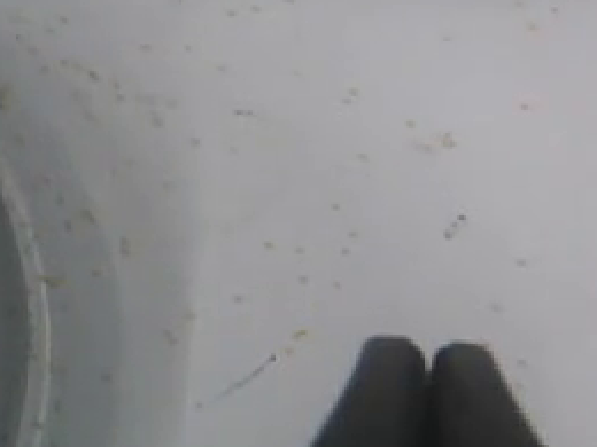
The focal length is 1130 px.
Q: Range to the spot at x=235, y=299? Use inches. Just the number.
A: 11.7
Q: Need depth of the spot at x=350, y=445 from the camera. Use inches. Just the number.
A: 3.7
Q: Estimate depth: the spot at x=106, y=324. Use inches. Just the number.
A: 11.8
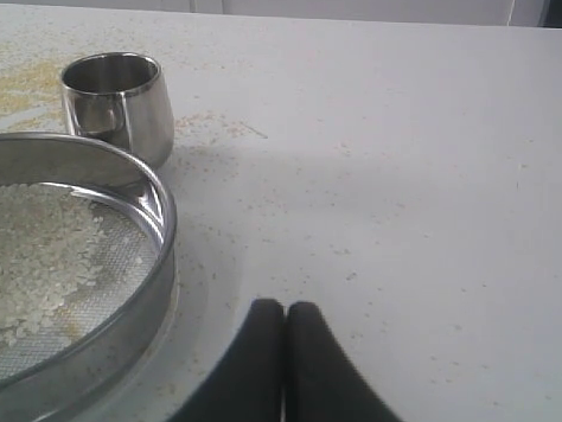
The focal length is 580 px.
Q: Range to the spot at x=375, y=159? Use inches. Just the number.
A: 18.4
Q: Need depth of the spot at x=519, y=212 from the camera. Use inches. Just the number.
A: 16.2
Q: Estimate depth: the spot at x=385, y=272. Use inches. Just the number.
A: 14.5
